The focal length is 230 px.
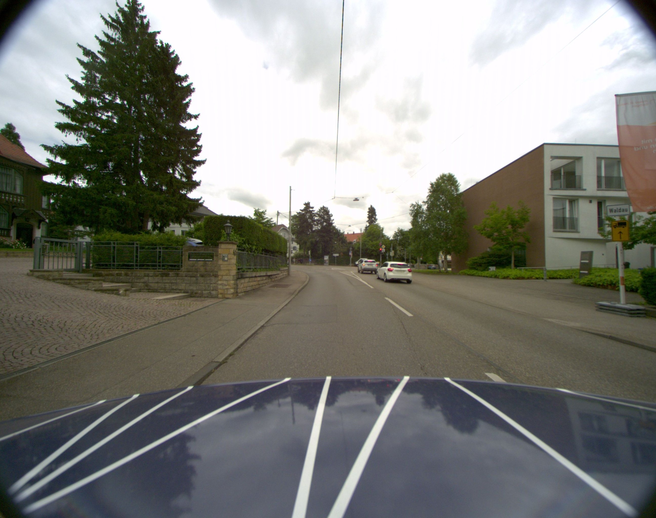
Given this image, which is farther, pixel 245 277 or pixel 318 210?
pixel 318 210

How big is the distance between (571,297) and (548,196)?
11473 mm

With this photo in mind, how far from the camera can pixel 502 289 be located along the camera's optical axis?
1258cm

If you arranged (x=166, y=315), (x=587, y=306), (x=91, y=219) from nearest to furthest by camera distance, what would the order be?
(x=166, y=315)
(x=587, y=306)
(x=91, y=219)

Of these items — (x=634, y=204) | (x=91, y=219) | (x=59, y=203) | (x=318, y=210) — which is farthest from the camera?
(x=318, y=210)

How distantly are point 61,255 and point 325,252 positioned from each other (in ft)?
192

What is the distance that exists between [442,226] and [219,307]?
24.3 metres

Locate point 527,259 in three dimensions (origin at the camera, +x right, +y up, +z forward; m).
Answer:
(16.09, 0.16, 18.70)

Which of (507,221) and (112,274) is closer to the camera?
(112,274)

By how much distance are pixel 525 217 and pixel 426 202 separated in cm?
963

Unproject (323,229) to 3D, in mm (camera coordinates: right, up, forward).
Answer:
(-1480, 8569, 61485)

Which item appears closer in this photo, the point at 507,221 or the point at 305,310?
the point at 305,310

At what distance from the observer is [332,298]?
400 inches

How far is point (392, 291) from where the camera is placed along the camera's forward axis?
11536mm

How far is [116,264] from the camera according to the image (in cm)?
895

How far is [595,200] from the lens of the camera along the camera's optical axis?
17745 millimetres

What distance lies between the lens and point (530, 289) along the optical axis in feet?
40.0

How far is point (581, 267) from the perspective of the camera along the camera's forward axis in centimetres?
1217

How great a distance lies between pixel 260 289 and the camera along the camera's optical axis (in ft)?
38.4

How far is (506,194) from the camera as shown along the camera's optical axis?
69.0ft

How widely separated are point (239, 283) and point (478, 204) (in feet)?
87.4

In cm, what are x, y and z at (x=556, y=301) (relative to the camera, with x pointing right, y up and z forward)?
(898, -158, 910)

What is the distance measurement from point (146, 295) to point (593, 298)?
17.6 meters
